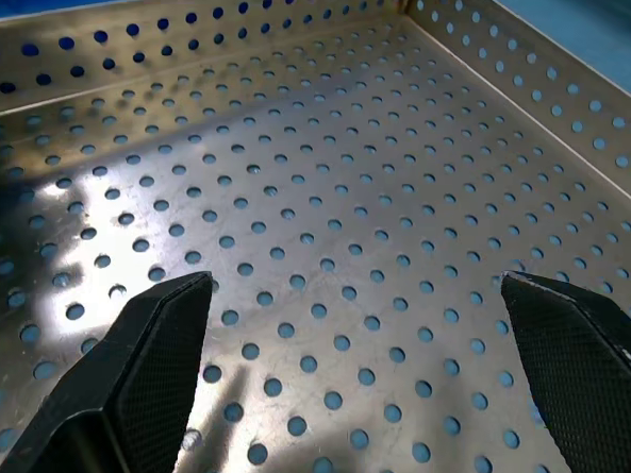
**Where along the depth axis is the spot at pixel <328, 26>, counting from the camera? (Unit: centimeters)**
Close to 26.2 cm.

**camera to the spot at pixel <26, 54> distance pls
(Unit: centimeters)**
Close to 17.9 cm.

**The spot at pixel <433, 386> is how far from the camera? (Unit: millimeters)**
147 mm from the camera.

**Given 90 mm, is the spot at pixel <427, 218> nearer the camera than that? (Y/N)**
N

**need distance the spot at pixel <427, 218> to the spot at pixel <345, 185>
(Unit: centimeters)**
Around 4.0 cm, point to point.

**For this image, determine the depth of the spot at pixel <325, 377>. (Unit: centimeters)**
14.3 cm or so.

